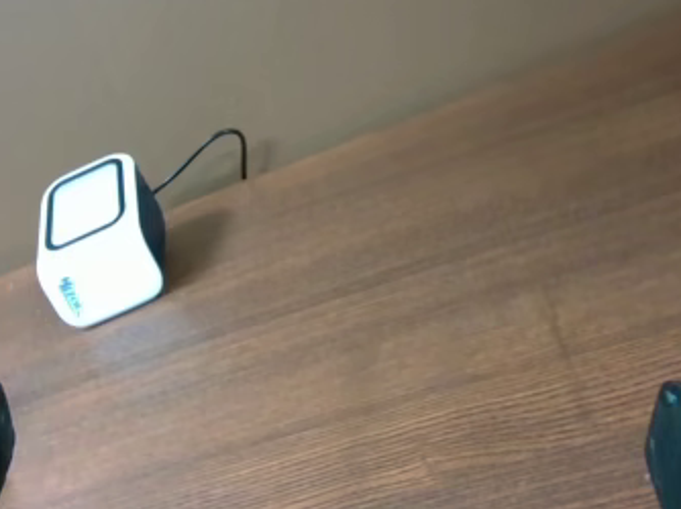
If you stood in front of the camera, facing it, which way, left or right, would you turn your head to look straight at the rounded white scanner? Right
Would the horizontal pixel coordinate of the centre be smaller than that of the rounded white scanner? No
